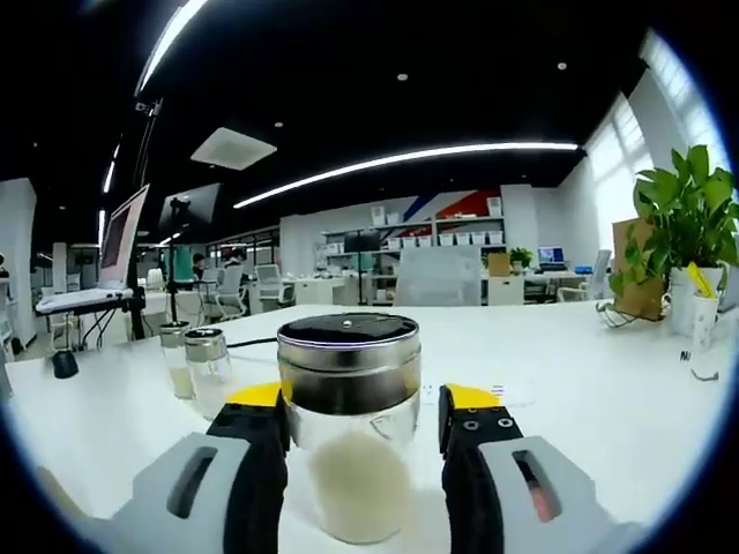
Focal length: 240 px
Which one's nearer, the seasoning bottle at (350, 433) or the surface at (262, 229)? seasoning bottle at (350, 433)
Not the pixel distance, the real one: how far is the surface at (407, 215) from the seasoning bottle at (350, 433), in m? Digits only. 5.37
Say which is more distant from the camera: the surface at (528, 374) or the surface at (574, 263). surface at (574, 263)
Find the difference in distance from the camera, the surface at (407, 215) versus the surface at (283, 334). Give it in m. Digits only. 5.10
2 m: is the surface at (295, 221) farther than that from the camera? Yes.
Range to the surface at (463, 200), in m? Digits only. 4.64
